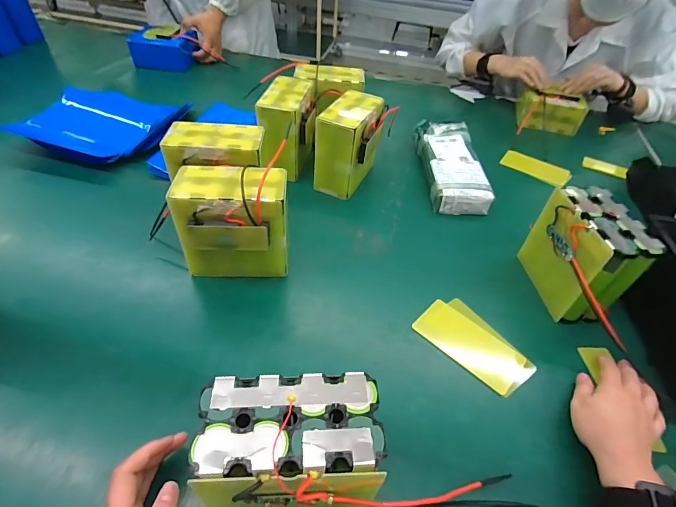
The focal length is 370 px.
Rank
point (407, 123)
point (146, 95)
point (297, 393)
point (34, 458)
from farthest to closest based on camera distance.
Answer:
point (146, 95) > point (407, 123) > point (34, 458) > point (297, 393)

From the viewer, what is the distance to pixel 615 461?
34.9 centimetres

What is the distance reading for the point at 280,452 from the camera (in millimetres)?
261

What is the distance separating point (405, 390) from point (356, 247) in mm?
245

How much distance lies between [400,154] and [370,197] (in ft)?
0.60

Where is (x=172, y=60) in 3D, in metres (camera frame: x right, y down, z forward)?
(-0.474, -0.551, 1.062)

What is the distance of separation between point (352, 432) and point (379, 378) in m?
0.19

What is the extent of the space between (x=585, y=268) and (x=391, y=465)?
0.34 metres

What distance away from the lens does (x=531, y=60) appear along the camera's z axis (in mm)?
911

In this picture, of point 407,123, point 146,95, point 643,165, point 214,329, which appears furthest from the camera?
point 146,95

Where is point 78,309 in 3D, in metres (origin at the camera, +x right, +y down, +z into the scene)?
(-0.347, 0.074, 0.497)

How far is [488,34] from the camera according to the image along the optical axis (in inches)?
40.75

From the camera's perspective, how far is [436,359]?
0.47 metres

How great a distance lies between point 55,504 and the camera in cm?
34.8

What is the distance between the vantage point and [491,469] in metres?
0.39

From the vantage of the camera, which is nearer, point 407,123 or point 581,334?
point 581,334

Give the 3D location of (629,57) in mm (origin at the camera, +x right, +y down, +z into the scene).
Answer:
(743, -499, 951)

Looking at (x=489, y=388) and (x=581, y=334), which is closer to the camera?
(x=489, y=388)

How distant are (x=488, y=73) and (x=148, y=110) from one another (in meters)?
0.89

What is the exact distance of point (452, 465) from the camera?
1.294 feet

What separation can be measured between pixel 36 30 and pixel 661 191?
1.69 metres

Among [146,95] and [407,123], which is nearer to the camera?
[407,123]

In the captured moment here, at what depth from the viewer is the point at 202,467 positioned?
251mm
